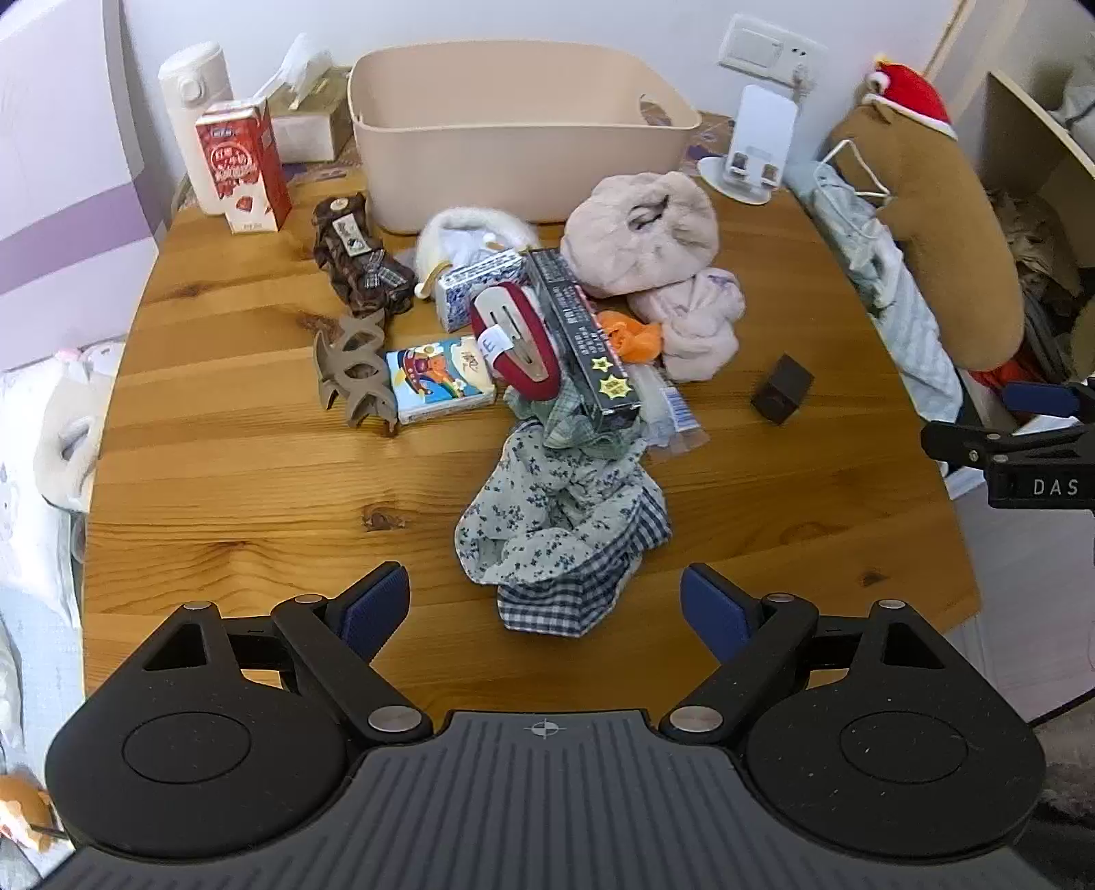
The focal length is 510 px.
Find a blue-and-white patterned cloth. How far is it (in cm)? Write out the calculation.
Location: (560, 526)
Opposite edges: (495, 469), (630, 578)
Apparent size = √((630 - 495)² + (578 - 469)²) = 174 px
Physical size ≈ 10.6 cm
Depth = focal length · physical size / apparent size = 510 · 10.6 / 174 = 31.1 cm
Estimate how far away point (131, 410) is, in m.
0.313
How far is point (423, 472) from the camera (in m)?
0.329
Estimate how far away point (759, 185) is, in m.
0.485
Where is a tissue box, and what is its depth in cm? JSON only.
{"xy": [313, 131], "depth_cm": 41.9}
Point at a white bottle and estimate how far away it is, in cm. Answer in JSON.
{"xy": [207, 79], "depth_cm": 27.5}
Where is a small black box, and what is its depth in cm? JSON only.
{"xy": [781, 393], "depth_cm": 36.2}
